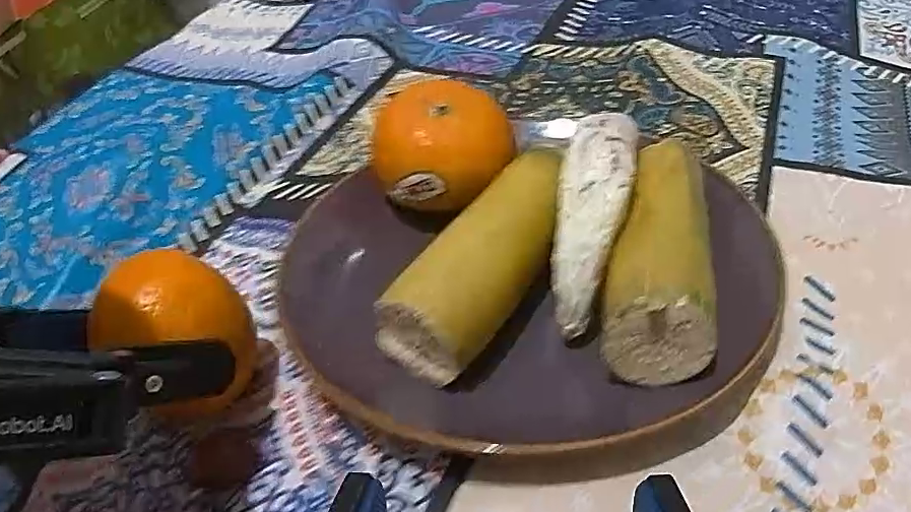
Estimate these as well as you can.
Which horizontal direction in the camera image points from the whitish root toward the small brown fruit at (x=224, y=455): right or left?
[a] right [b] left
b
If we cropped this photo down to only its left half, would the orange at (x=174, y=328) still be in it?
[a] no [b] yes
b
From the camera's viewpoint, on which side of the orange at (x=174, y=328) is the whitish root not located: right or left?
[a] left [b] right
a
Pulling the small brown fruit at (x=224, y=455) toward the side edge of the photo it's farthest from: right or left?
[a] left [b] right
b
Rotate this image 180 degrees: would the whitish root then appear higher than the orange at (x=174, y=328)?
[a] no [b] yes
a
